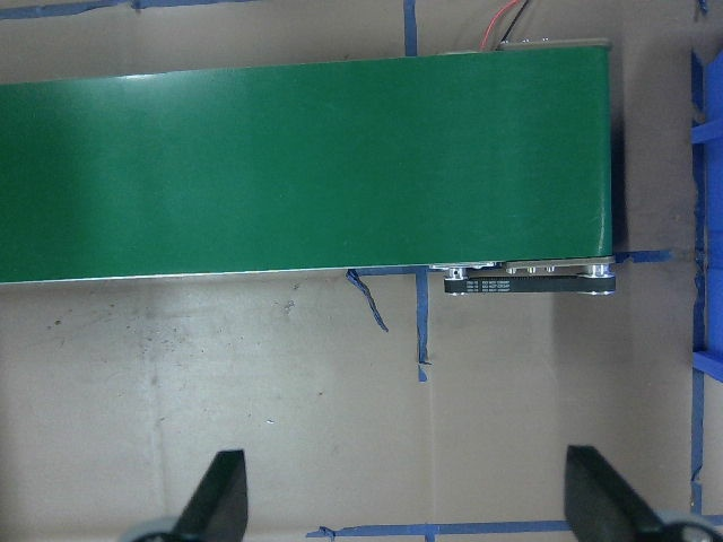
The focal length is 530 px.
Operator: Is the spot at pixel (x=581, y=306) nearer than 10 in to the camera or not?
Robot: No.
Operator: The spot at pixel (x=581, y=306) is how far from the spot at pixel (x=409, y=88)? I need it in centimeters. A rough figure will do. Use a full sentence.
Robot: The spot at pixel (x=409, y=88) and the spot at pixel (x=581, y=306) sit about 24 cm from each other.
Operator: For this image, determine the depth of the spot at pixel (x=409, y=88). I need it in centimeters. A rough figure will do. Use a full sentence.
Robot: Relative to the camera, the spot at pixel (x=409, y=88) sits at a depth of 38 cm.
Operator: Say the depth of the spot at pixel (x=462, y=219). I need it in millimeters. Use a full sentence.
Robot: The spot at pixel (x=462, y=219) lies at roughly 388 mm from the camera.
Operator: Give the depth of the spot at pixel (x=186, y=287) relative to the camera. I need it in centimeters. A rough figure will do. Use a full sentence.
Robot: In camera coordinates, the spot at pixel (x=186, y=287) has a depth of 47 cm.
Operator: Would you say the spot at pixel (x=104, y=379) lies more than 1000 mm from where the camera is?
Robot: No.
